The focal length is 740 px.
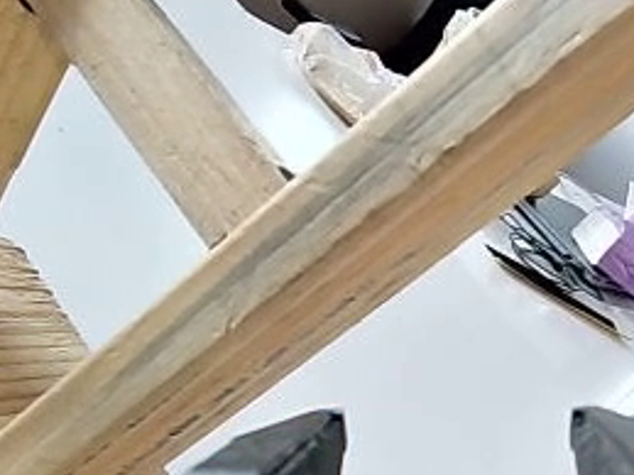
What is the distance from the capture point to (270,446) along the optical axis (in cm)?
8.6

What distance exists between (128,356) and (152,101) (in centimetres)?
6.1

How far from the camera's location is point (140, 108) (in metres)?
0.192

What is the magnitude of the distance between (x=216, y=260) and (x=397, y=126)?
0.148ft

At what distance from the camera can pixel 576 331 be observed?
2.193 feet

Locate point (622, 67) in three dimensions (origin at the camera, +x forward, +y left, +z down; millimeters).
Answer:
(120, -49, -28)

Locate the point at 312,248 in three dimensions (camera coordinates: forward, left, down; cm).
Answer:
(14.1, 0.1, 0.2)

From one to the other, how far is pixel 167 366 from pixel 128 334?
0.012 meters

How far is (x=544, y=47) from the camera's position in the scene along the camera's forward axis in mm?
121

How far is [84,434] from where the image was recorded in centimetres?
16.8

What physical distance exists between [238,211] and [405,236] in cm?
4.7

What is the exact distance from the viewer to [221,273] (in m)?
0.152

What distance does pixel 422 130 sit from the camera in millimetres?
131

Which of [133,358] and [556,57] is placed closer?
[556,57]

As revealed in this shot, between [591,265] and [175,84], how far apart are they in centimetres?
78.2

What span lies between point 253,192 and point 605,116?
0.250 feet

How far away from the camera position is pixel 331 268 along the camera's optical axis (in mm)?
140

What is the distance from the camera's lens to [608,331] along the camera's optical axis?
29.11 inches

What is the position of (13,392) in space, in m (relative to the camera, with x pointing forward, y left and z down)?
(0.231, 0.085, 0.046)
